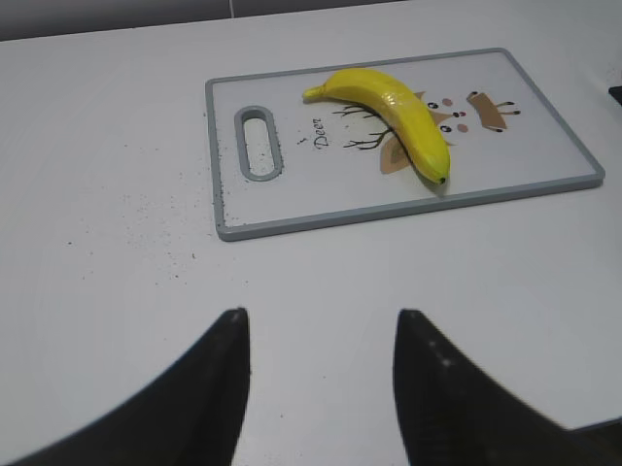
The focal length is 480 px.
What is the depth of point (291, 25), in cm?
62.1
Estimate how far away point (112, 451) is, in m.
0.063
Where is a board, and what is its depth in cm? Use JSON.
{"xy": [323, 164], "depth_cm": 45.7}
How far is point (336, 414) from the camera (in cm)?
31.9
